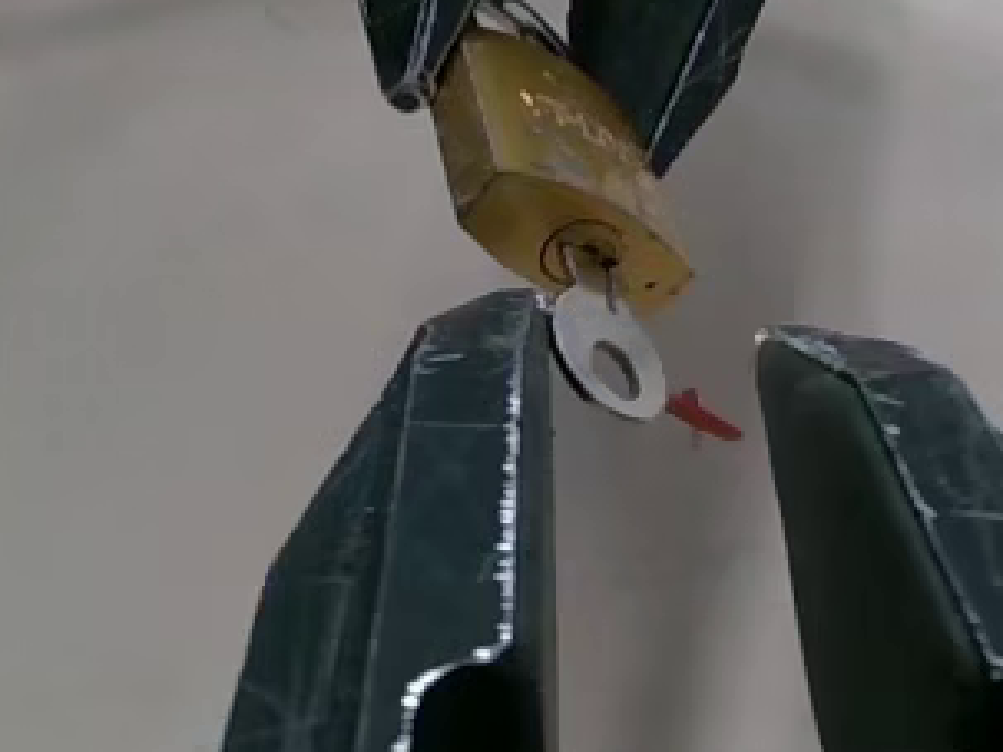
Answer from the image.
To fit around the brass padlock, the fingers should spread 3.0 cm.
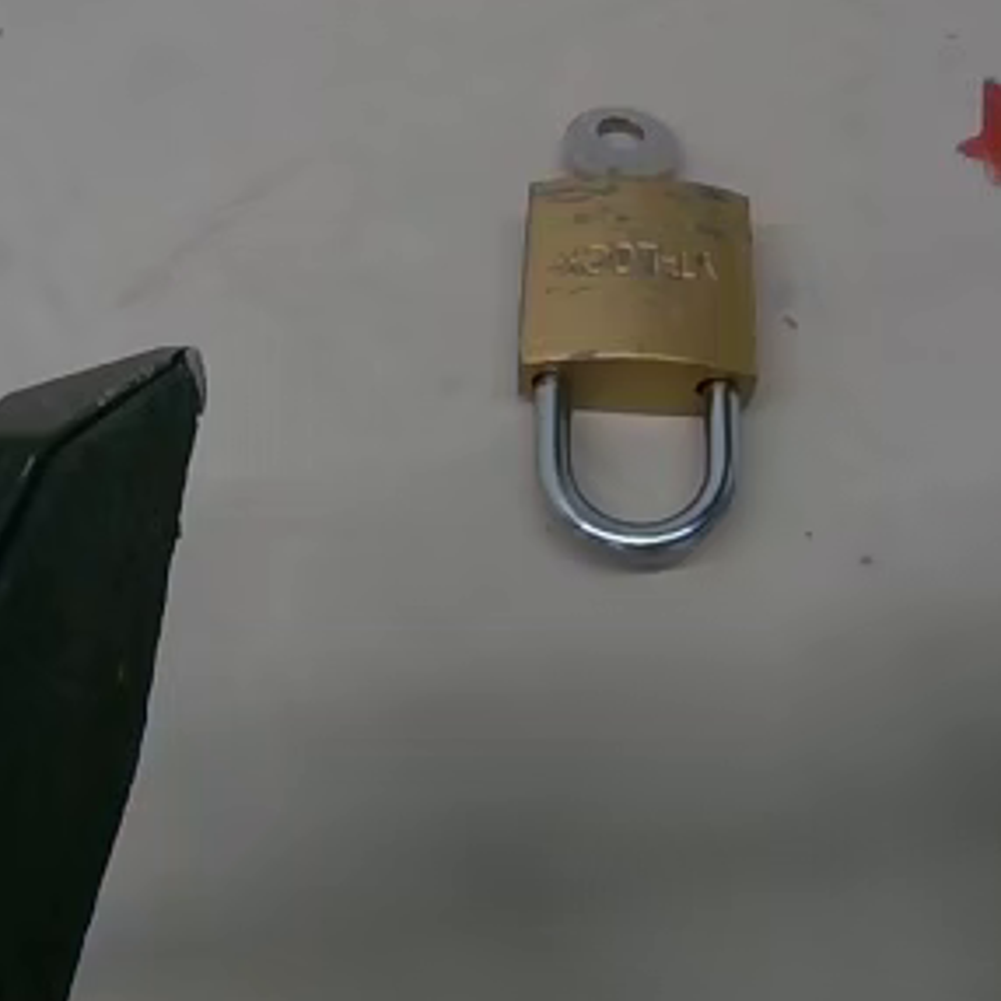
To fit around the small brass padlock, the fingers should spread 2.3 cm.
